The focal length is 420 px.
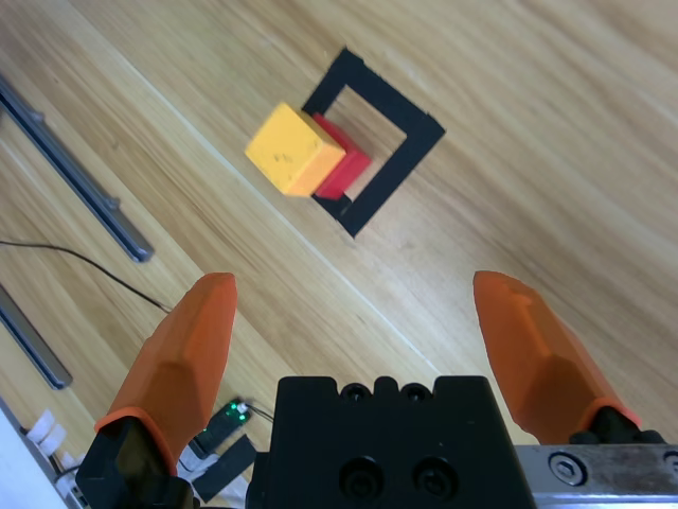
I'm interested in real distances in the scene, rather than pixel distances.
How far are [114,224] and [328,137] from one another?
0.799 ft

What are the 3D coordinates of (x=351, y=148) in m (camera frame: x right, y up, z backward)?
(0.008, 0.075, -0.274)

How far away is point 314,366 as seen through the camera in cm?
34.2

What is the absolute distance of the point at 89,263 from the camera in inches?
16.66

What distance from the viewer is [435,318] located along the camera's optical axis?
0.303 m

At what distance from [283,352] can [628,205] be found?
0.270 meters

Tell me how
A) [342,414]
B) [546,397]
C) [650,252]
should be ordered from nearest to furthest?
[342,414] < [546,397] < [650,252]

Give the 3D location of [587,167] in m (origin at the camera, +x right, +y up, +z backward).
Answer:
(0.157, 0.061, -0.260)

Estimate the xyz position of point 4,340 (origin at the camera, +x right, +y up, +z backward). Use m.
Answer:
(-0.393, -0.091, -0.483)

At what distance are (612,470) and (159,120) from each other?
1.333 ft

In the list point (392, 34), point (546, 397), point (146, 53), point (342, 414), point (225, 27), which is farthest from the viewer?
point (146, 53)

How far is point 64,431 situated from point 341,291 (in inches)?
14.81

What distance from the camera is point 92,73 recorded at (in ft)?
1.312

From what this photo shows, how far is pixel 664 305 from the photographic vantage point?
0.252 m

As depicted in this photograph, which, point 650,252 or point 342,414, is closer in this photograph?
point 342,414

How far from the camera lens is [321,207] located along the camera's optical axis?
1.075 ft

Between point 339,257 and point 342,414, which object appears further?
point 339,257

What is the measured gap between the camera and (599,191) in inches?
10.20

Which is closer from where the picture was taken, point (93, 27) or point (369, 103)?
point (369, 103)

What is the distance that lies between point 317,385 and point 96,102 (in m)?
0.434

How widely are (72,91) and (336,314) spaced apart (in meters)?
0.349

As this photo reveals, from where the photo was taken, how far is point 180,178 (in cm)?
37.3

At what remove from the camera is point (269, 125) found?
9.81 inches
